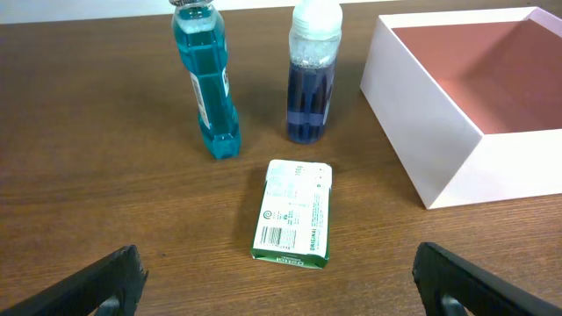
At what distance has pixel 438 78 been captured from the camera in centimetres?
38.1

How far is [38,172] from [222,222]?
19.9cm

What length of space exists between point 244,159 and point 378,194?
136 mm

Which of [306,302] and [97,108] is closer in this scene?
[306,302]

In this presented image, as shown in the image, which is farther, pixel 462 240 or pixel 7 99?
pixel 7 99

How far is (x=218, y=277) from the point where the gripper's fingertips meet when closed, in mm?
140

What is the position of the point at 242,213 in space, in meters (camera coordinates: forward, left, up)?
(0.251, 0.035, -0.048)

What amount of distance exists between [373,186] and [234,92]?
0.212 metres

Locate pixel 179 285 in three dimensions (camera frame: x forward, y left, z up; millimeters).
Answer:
(210, 76, -94)

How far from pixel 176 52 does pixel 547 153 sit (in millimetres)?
457

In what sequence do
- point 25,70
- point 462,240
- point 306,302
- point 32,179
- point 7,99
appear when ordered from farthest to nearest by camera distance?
point 25,70 > point 7,99 > point 32,179 > point 462,240 > point 306,302

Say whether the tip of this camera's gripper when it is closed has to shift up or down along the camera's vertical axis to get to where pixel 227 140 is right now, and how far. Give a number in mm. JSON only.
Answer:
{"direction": "up", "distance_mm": 51}

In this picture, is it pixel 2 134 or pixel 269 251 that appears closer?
pixel 269 251

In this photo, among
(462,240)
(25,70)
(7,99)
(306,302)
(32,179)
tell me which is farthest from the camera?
(25,70)

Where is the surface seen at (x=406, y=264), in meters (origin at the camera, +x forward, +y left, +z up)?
(0.222, -0.097, -0.083)

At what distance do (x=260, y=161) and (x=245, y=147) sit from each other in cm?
2.7

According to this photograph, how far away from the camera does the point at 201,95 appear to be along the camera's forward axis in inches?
9.16

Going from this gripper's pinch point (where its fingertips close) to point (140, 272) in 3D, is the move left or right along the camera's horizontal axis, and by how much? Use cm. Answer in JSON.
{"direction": "left", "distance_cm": 4.7}

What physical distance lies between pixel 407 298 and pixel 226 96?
210mm

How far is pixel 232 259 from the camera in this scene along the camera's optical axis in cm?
22.4

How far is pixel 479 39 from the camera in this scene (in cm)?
34.2

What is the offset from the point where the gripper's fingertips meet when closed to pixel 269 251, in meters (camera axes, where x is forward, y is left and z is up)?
(0.111, 0.009, -0.033)

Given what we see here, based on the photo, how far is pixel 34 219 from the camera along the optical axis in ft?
0.807

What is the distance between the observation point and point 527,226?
0.803 ft

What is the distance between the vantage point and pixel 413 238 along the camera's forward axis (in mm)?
237

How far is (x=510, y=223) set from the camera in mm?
246

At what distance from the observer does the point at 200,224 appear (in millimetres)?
244
